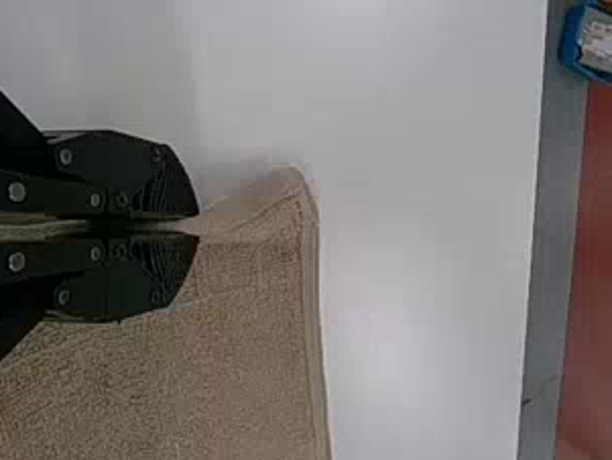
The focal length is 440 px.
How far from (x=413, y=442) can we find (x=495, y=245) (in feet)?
0.558

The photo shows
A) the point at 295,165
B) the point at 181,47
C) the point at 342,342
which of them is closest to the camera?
the point at 181,47

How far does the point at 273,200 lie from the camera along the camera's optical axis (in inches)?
8.78

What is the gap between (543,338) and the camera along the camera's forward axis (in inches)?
76.40

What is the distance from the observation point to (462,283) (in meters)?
0.330

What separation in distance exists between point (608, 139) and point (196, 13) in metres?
2.214

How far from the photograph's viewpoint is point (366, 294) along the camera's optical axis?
286 millimetres

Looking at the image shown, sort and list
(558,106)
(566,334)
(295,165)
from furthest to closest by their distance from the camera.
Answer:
(566,334) > (558,106) > (295,165)

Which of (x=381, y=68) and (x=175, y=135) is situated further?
(x=381, y=68)

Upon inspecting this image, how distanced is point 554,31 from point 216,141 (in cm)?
176.1

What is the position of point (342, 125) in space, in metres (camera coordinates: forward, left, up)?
(0.245, -0.021, 0.059)

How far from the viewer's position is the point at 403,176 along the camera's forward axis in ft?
0.911

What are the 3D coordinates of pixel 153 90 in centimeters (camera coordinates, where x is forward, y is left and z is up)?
(19.3, 6.4, 6.0)

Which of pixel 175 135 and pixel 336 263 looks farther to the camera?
pixel 336 263

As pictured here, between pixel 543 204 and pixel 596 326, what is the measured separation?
0.958m

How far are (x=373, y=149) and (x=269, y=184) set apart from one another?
0.239 feet

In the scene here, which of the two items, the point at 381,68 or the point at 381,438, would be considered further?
the point at 381,438

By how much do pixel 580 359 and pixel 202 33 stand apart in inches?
101.89

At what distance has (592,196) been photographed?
6.231ft

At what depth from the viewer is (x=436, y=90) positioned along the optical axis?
274 millimetres

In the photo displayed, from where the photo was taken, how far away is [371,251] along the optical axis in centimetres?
27.9

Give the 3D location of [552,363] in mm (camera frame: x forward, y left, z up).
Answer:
(2025, -1189, -646)

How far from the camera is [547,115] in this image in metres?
1.603
